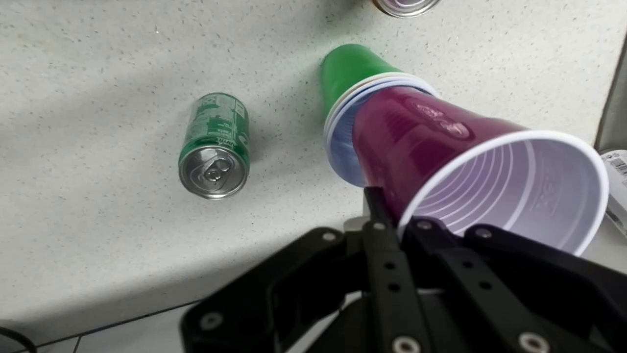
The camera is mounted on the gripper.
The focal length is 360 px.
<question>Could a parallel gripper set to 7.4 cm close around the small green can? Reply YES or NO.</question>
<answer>YES</answer>
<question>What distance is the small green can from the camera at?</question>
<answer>28.7 cm</answer>
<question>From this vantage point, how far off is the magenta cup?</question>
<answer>13.4 cm</answer>
